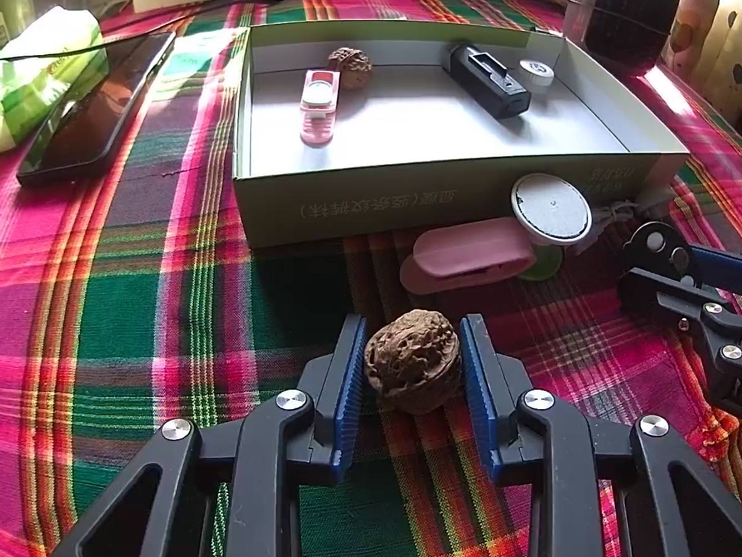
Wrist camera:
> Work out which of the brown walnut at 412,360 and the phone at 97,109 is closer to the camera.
the brown walnut
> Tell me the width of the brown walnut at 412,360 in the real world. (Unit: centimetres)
around 2.8 cm
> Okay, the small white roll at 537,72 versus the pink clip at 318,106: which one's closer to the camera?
the pink clip
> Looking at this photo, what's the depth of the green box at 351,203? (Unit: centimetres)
around 13.4 cm
